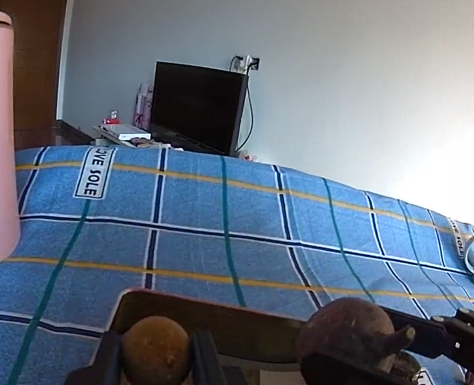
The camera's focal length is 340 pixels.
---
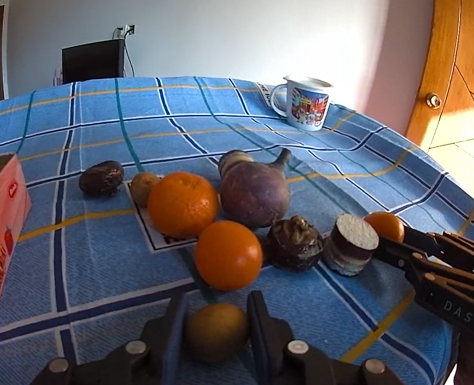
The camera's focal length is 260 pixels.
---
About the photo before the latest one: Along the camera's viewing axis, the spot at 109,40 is 2.850 m out.
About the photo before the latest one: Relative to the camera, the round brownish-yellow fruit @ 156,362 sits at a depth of 0.094 m.
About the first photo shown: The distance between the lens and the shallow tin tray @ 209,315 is 0.193 m.
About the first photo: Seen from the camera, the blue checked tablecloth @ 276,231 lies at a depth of 0.398 m.
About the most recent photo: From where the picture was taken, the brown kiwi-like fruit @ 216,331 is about 0.089 m away.
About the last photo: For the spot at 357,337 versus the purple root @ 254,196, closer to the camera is the spot at 357,337.
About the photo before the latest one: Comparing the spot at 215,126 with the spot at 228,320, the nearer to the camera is the spot at 228,320.
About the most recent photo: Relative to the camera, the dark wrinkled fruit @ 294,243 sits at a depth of 0.149 m.
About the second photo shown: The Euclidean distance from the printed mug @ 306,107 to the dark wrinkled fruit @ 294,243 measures 0.378 m.
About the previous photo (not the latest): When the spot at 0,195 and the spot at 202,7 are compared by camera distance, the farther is the spot at 202,7.
